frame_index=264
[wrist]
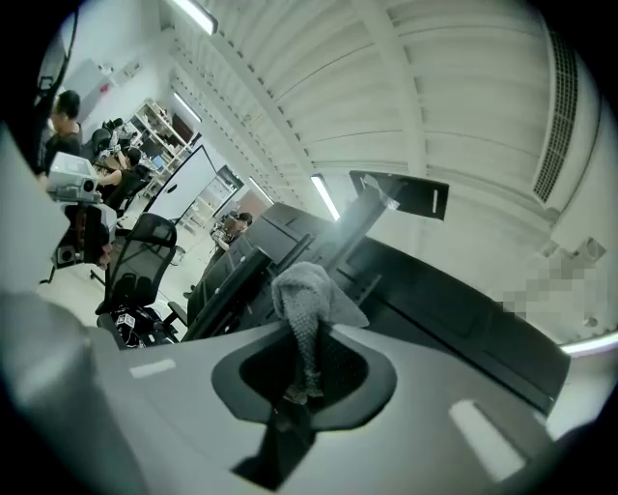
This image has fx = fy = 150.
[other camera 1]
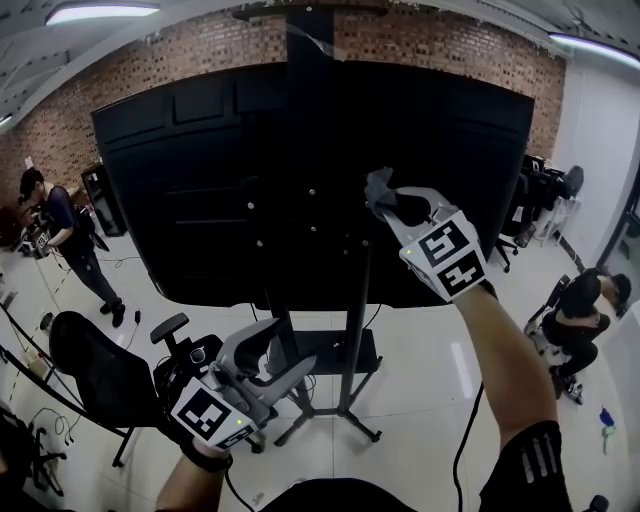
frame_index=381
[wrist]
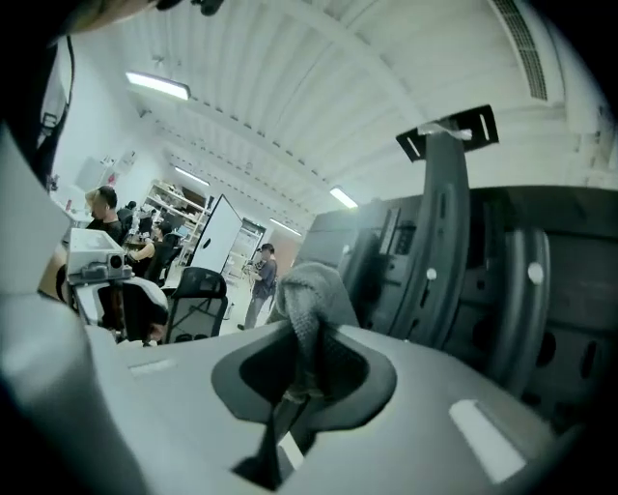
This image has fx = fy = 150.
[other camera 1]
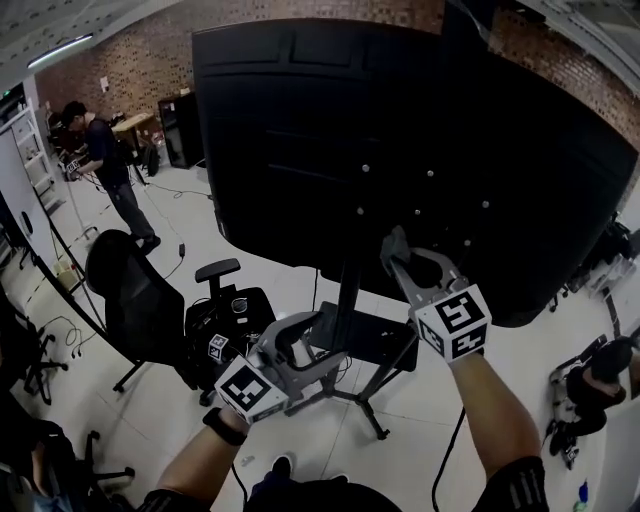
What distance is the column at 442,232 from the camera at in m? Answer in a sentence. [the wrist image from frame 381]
It's 0.15 m away.
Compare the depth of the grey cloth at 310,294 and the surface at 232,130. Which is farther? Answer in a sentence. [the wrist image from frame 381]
The surface at 232,130 is farther.
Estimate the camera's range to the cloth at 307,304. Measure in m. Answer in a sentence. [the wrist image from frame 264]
Its depth is about 0.09 m.
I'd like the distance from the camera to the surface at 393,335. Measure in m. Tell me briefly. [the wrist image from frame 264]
About 0.21 m.
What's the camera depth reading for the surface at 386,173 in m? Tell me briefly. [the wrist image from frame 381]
Roughly 1.66 m from the viewpoint.
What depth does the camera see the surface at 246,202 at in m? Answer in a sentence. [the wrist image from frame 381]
Its depth is about 4.69 m.
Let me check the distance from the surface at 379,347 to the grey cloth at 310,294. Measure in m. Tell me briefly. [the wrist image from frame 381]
Somewhere around 0.05 m.
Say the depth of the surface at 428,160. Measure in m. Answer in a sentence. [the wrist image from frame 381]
Its depth is about 0.21 m.
